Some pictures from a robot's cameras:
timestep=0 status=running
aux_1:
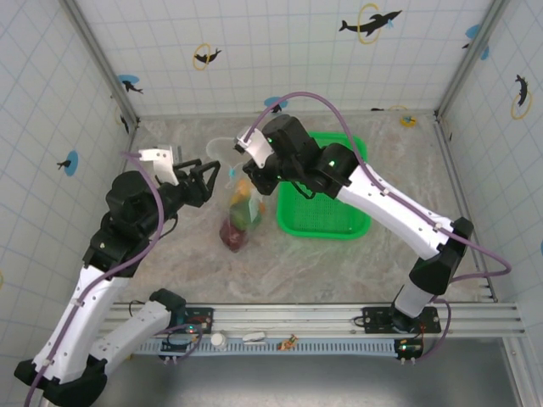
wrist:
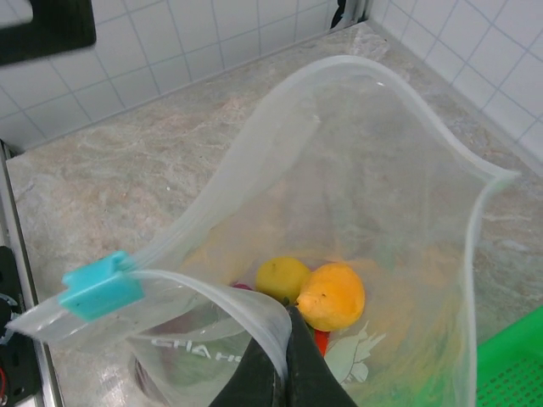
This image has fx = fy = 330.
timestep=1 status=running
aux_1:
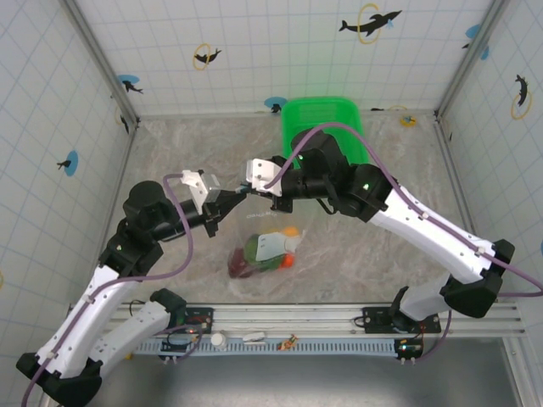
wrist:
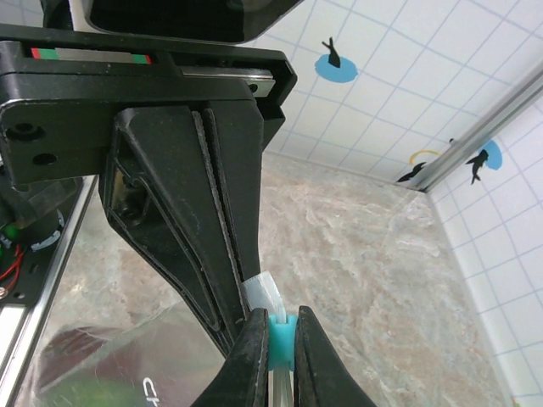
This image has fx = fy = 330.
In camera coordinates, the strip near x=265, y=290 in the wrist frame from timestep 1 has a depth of 98 millimeters.
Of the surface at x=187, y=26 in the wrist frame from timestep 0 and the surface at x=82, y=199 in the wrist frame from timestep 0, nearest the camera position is the surface at x=82, y=199 in the wrist frame from timestep 0.
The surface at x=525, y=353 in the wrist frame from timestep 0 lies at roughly 377 millimeters from the camera.
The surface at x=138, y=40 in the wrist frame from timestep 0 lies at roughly 538 millimeters from the camera.
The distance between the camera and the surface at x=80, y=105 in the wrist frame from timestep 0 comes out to 573 millimeters.
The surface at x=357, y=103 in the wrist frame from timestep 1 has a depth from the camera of 674 millimeters.
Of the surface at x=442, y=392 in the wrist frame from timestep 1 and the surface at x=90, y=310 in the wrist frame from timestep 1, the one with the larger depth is the surface at x=442, y=392 in the wrist frame from timestep 1.
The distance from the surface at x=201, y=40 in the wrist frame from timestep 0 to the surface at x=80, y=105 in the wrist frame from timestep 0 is 240 millimeters.
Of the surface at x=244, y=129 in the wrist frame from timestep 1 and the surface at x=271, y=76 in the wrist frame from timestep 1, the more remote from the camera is the surface at x=271, y=76 in the wrist frame from timestep 1.
